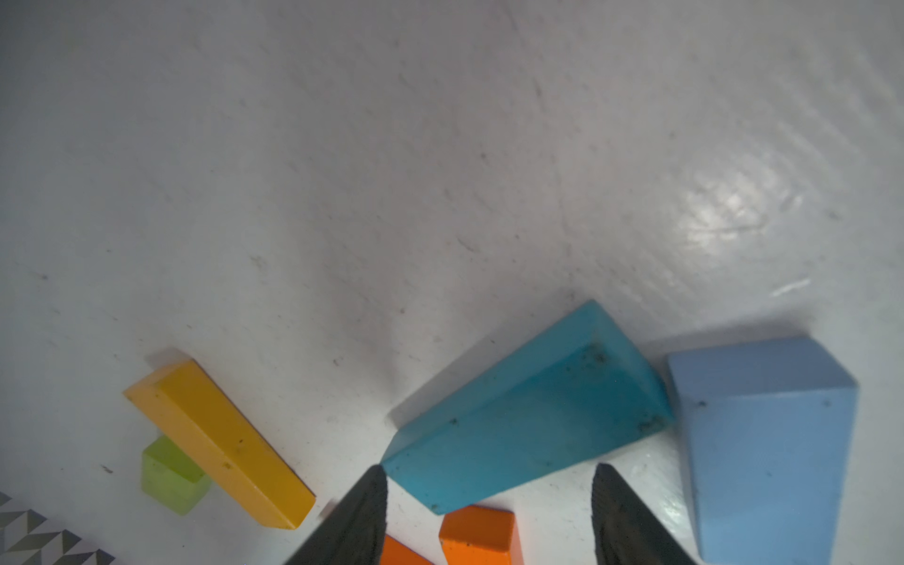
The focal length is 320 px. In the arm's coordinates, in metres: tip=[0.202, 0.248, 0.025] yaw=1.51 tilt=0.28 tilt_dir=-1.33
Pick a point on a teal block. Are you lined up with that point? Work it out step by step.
Teal block: at (528, 406)
Where the gripper would land: (485, 463)
Offset right in the image ≈ 0.010 m
Offset up in the image ≈ 0.028 m
Image right, in the arm's axes = (cos(yaw), sin(yaw)) = (cos(1.51), sin(1.51)) = (0.061, 0.998)
Image up, in the arm's axes = (-sin(yaw), cos(yaw)) = (-0.998, 0.061)
Move = offset right × image right + offset up × image up = 0.010 × (0.061, 0.998) + 0.028 × (-0.998, 0.061) = (-0.027, 0.012) m
New position = tip + move = (0.202, 0.248) + (-0.027, 0.012) = (0.175, 0.260) m
Distance to move = √((-0.027)² + 0.012²) = 0.030 m
Lined up (within 0.02 m)? 0.030 ≥ 0.02, so no
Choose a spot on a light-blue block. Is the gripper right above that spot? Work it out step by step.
Light-blue block: at (767, 439)
Where the gripper would land: (485, 463)
Offset right in the image ≈ 0.060 m
Offset up in the image ≈ 0.034 m
Image right, in the arm's axes = (cos(yaw), sin(yaw)) = (cos(1.51), sin(1.51)) = (0.061, 0.998)
Image up, in the arm's axes = (-sin(yaw), cos(yaw)) = (-0.998, 0.061)
Move = offset right × image right + offset up × image up = 0.060 × (0.061, 0.998) + 0.034 × (-0.998, 0.061) = (-0.030, 0.062) m
New position = tip + move = (0.202, 0.248) + (-0.030, 0.062) = (0.172, 0.310) m
Distance to move = √((-0.030)² + 0.062²) = 0.069 m
Lined up (within 0.02 m)? 0.069 ≥ 0.02, so no
